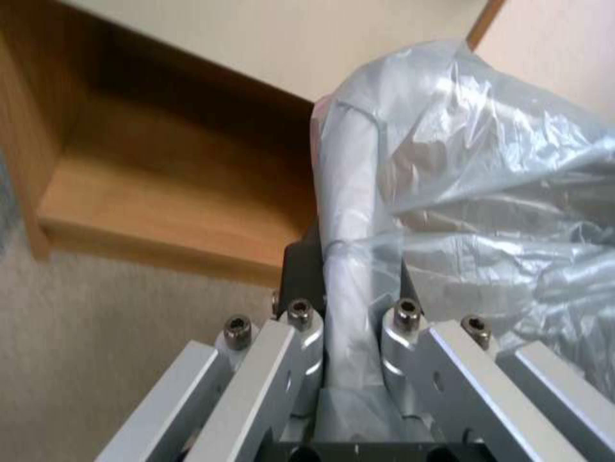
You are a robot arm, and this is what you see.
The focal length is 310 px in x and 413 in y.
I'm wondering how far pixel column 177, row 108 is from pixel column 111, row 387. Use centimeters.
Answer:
The distance is about 33.0 cm.
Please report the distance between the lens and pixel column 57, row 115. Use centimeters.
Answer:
The depth is 36.8 cm.
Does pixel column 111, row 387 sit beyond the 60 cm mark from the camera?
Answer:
No
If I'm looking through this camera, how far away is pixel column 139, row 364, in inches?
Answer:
I'd estimate 15.1 in.
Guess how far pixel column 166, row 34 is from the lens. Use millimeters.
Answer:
The camera is 247 mm from pixel column 166, row 34.
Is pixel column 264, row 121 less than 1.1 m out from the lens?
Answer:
Yes
